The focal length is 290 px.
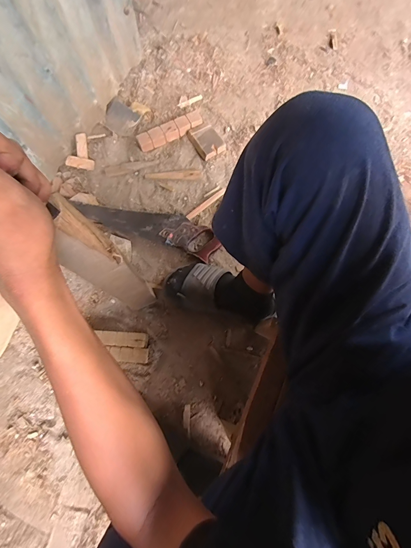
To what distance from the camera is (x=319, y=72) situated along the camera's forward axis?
0.895 m

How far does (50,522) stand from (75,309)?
0.585 metres

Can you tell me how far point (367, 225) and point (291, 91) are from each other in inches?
31.51

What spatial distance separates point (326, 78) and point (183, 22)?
1.644 ft

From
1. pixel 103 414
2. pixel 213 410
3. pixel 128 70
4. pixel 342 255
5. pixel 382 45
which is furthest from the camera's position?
pixel 382 45

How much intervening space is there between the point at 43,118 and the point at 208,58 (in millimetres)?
552

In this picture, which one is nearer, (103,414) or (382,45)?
(103,414)

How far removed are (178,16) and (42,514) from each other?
4.628 feet

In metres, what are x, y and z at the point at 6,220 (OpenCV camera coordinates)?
(-0.117, -0.031, 0.170)

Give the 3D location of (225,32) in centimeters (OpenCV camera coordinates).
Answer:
(6.7, -83.1, 99.2)

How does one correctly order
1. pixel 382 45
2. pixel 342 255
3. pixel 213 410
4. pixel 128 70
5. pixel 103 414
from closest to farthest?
pixel 103 414 → pixel 342 255 → pixel 213 410 → pixel 128 70 → pixel 382 45

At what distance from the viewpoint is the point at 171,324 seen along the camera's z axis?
2.192 ft

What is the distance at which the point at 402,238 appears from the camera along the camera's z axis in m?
0.288

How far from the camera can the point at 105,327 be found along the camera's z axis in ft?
2.187

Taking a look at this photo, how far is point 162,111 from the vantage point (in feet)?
2.726

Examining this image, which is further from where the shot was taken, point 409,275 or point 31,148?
point 31,148

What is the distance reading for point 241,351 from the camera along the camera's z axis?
64.7cm

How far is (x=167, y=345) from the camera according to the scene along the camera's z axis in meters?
0.653

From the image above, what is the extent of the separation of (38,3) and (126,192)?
0.387 metres

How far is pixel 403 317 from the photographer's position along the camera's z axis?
1.084 feet

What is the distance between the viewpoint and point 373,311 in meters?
0.315

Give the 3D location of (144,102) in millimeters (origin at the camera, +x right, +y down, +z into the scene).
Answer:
(-173, -489, 823)
